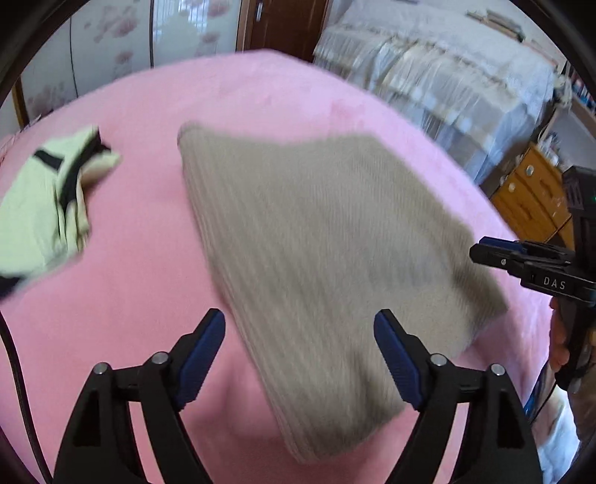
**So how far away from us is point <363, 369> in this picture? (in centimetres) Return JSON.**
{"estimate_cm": 14.3}

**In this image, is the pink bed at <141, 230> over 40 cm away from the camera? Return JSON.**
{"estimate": false}

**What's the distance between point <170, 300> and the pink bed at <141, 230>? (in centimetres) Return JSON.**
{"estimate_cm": 9.8}

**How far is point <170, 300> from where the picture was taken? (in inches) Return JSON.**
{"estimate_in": 7.2}

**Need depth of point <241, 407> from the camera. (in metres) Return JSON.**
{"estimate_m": 0.144}

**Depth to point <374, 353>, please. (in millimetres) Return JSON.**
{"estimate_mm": 150}

